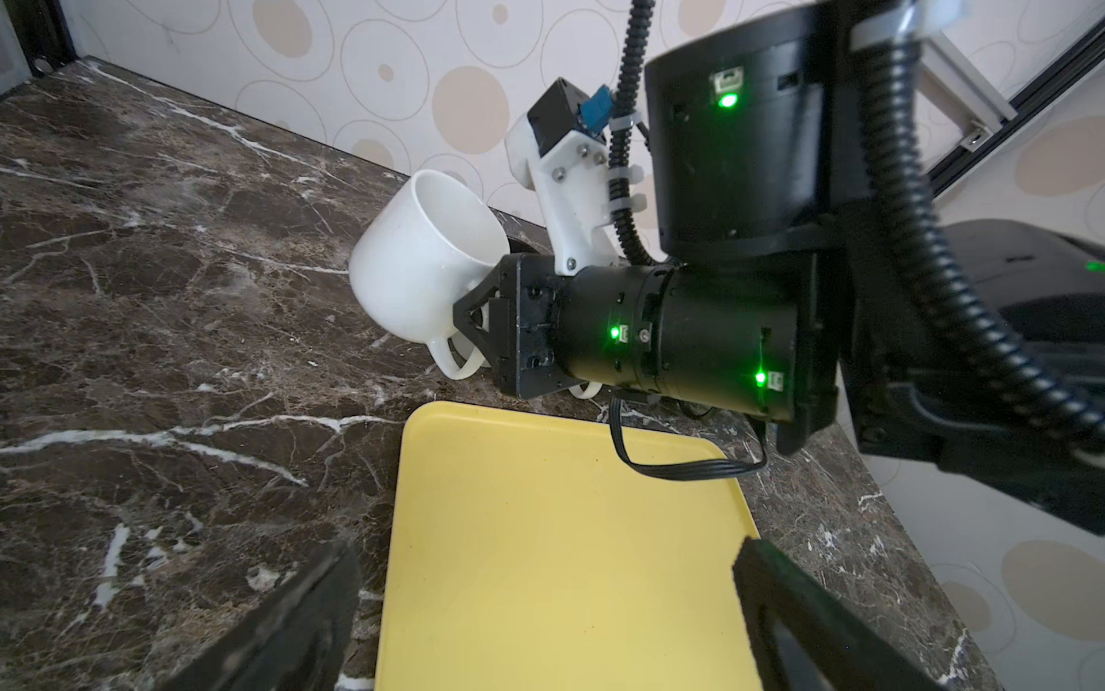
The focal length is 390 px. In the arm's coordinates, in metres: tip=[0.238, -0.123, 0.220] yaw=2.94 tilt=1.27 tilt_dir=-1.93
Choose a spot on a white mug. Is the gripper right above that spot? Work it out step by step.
White mug: at (419, 257)
Where the gripper would land: (384, 673)
Offset right in the image ≈ -0.053 m (as if seen from straight overhead; perspective puts the point's pixel right of the landing spot)
Offset up in the image ≈ 0.180 m
Image right, in the arm's axes = (cos(yaw), sin(yaw)) = (cos(2.94), sin(2.94)) = (-0.980, 0.200)
Image up, in the arm's axes = (-sin(yaw), cos(yaw)) = (-0.200, -0.980)
Move = offset right * image right + offset up * image up = -0.053 * (-0.980, 0.200) + 0.180 * (-0.200, -0.980) = (0.016, -0.187) m
New position = tip + move = (0.238, -0.123) + (0.016, -0.187) = (0.254, -0.310) m
Distance to move = sqrt(0.016^2 + (-0.187)^2) = 0.188 m
Lined up (within 0.02 m)? 0.188 >= 0.02, so no
